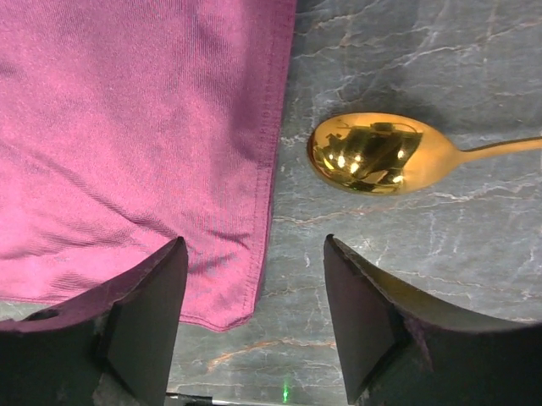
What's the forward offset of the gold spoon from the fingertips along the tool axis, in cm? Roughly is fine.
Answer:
2
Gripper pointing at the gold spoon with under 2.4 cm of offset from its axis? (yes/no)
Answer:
No
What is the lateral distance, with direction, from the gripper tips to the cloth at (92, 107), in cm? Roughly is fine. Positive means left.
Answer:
+6
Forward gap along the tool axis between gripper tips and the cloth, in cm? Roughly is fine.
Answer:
4
